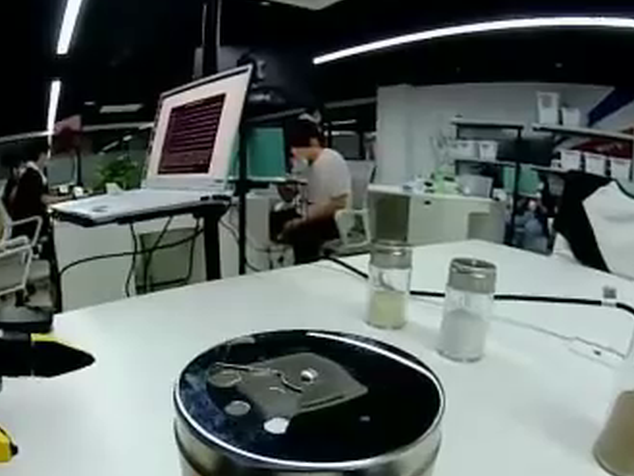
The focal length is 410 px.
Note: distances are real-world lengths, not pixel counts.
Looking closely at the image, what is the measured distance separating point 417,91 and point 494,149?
59.64 inches

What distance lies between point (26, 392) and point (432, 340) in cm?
38.7

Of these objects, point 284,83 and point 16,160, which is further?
point 16,160

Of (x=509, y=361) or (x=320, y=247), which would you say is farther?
(x=320, y=247)

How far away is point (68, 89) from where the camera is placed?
4.41 metres

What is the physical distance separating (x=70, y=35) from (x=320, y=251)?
329.7 centimetres

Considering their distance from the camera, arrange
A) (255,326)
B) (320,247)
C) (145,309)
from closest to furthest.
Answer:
(255,326) < (145,309) < (320,247)

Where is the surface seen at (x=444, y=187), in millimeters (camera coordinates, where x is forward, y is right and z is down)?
(3920, 1260, -534)

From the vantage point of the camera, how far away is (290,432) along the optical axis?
61 millimetres

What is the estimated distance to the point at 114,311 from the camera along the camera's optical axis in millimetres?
449

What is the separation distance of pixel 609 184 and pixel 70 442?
4.358 ft

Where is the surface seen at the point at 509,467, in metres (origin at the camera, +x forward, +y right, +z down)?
(0.197, 0.120, 0.133)

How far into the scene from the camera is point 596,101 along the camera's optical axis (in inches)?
154.97

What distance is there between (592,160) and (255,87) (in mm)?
4096

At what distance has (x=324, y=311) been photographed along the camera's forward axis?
18.54 inches

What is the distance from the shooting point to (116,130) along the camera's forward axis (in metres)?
4.87

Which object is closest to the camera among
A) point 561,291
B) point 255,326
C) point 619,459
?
point 619,459

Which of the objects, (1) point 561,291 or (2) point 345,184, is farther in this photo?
(2) point 345,184

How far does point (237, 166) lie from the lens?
1.87 metres

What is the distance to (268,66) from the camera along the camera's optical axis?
193.7 centimetres

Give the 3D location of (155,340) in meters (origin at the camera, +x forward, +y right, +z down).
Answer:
(0.374, -0.162, 0.098)

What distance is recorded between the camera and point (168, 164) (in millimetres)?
818

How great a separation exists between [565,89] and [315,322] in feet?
17.41
